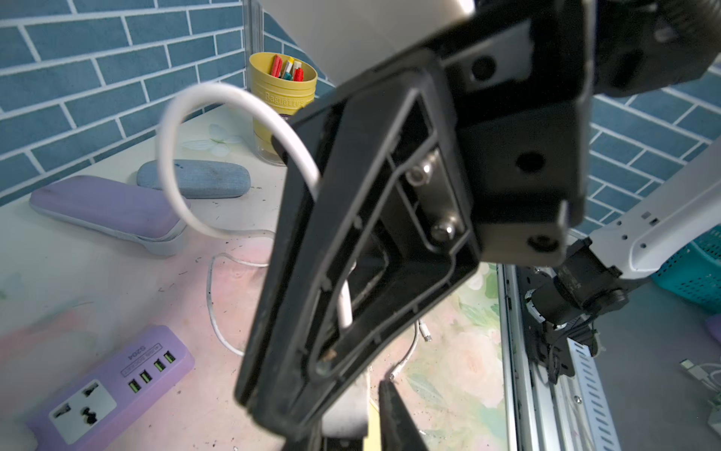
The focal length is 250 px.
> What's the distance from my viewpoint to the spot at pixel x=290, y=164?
Maybe 7.2 cm.
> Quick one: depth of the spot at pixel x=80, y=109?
36.4 cm from the camera.
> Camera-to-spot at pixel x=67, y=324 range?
Looks like 26.4 cm.
